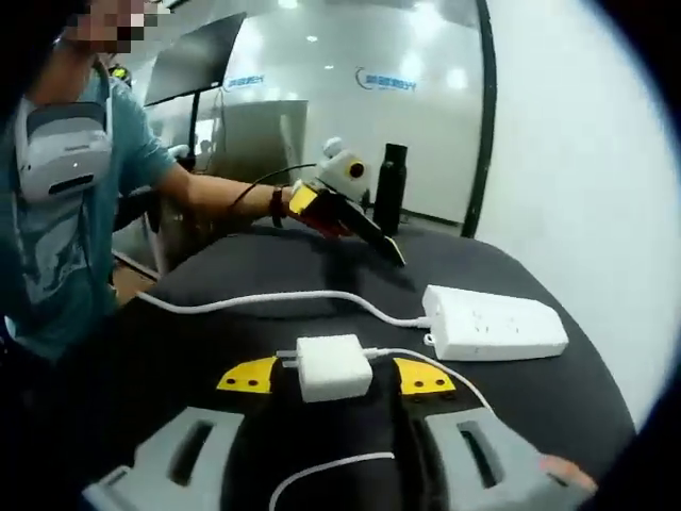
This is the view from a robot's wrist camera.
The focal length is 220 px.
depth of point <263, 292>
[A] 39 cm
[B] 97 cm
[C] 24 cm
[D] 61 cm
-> [C] 24 cm
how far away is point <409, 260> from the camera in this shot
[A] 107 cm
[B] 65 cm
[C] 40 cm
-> [C] 40 cm
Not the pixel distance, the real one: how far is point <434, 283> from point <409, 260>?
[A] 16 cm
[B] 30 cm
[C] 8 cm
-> [C] 8 cm
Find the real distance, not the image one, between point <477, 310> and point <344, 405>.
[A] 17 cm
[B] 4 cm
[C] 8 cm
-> [A] 17 cm
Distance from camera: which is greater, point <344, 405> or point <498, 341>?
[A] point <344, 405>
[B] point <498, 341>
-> [B] point <498, 341>
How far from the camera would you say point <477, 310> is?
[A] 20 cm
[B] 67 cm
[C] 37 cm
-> [A] 20 cm
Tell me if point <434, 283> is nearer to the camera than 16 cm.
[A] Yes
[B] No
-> [B] No
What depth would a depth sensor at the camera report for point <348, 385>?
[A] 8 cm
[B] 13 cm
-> [B] 13 cm
